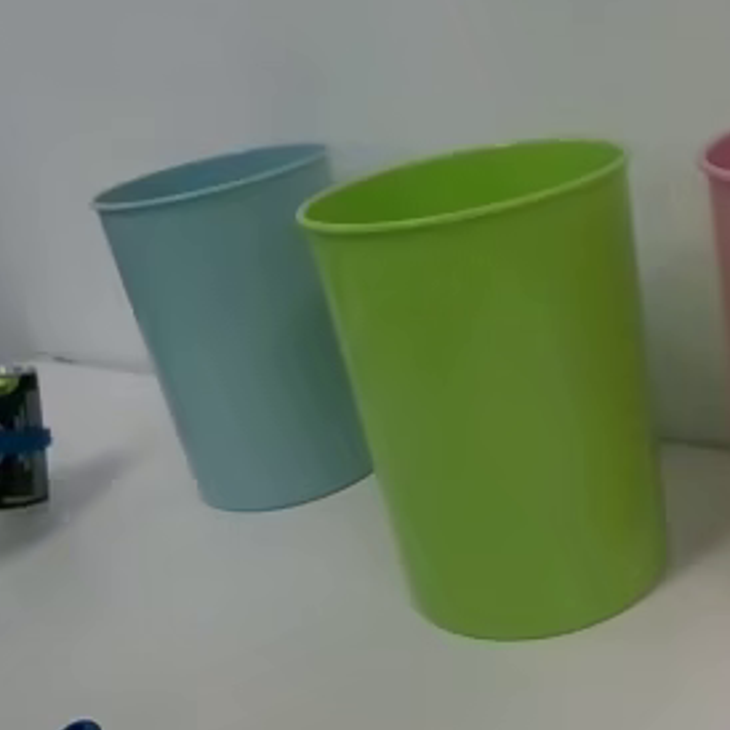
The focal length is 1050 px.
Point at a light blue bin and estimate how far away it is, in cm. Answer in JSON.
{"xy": [243, 326], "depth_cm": 65.4}
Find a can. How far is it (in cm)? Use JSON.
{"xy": [9, 486], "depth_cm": 77.5}
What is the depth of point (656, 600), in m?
0.54
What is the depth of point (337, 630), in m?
0.58
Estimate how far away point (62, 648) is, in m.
0.61
